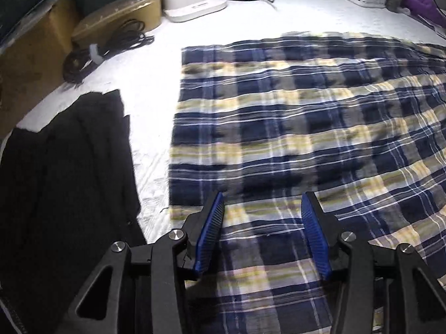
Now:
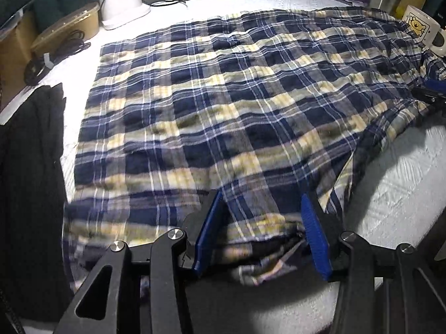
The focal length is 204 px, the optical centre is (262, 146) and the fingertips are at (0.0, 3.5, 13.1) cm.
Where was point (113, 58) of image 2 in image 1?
[204, 70]
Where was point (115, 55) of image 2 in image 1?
[206, 66]
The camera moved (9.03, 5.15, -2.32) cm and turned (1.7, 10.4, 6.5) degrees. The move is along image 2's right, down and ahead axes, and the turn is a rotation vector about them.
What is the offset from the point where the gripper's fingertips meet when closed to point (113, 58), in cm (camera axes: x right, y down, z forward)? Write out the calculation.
Same point in image 1: (204, 70)
Lens distortion: too large to triangulate
Estimated depth ~ 18.1 cm
Right of the camera ~ -18.2 cm
Down from the camera ~ -10.7 cm
Offset = (right, down, depth) - fingertips = (-18.2, -10.7, 18.1) - (0.0, 3.5, 13.1) = (-18.2, -14.2, 5.0) cm
Between the fingers? no
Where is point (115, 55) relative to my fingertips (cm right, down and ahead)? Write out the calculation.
Same point in image 1: (206, 66)
Lens distortion: too large to triangulate
Estimated depth ~ 18.3 cm
Right of the camera ~ -18.2 cm
Down from the camera ~ -11.2 cm
Offset = (right, down, depth) - fingertips = (-18.2, -11.2, 18.3) - (0.0, 3.5, 13.1) = (-18.2, -14.7, 5.2) cm
Between the fingers? no
